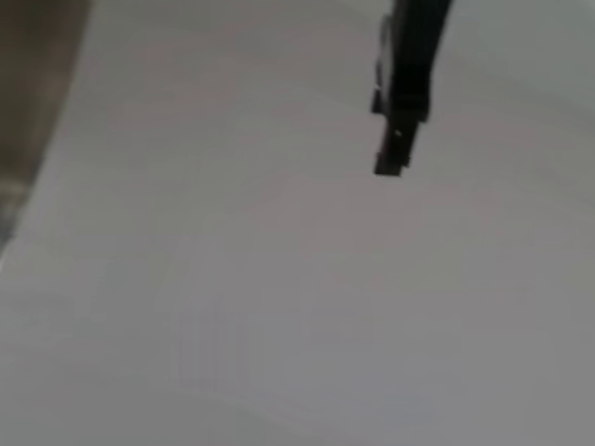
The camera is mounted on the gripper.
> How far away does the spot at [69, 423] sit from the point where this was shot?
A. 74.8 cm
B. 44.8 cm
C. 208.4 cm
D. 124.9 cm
B
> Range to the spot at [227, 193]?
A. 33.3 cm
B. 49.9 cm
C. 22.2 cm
B
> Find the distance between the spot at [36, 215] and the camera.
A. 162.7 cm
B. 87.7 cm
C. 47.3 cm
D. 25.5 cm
C
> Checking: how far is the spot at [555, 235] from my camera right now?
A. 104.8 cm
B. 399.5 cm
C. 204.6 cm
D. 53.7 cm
D
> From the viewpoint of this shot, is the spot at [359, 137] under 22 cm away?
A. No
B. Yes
A
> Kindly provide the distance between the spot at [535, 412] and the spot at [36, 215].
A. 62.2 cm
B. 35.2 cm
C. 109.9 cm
B
